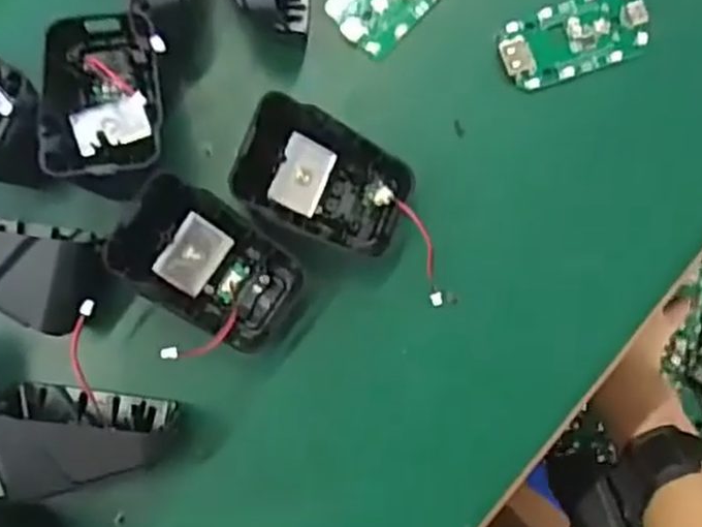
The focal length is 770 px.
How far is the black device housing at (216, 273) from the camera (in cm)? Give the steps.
Edges: (133, 212), (283, 324)
Actual size: about 7.3 cm
Size in pixels = sqrt((283 - 133)^2 + (324 - 212)^2) = 187 px
Depth = focal length * actual size / size in pixels = 770 * 7.3 / 187 = 30.1 cm
